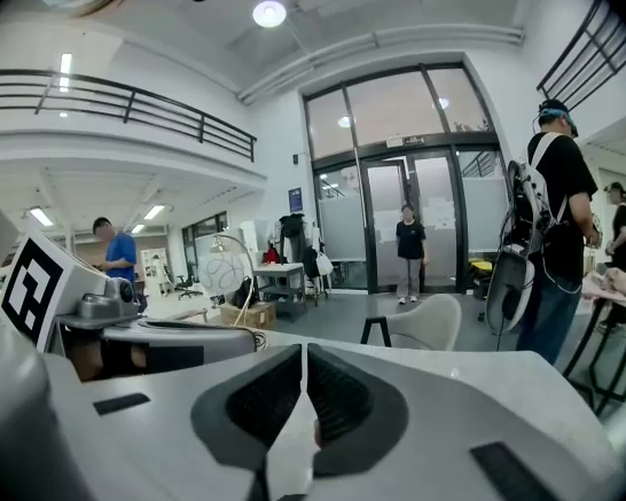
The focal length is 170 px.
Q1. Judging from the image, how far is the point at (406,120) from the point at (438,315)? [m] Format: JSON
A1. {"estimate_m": 3.433}

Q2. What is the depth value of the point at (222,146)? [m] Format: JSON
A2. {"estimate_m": 2.819}

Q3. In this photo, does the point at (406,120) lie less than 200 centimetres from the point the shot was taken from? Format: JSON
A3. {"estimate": false}

